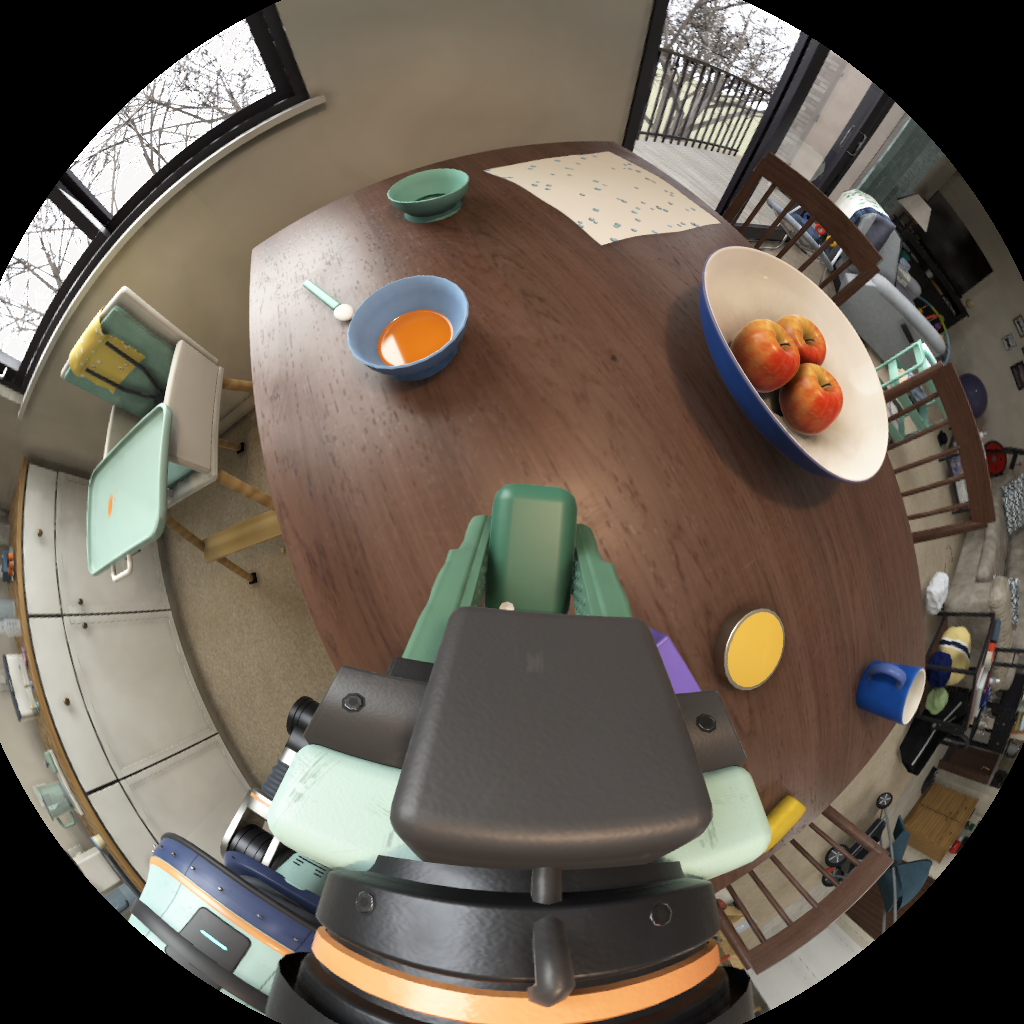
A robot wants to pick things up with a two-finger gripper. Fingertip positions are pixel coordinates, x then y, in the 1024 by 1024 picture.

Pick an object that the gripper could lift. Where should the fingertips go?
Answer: [[730, 688], [749, 602]]

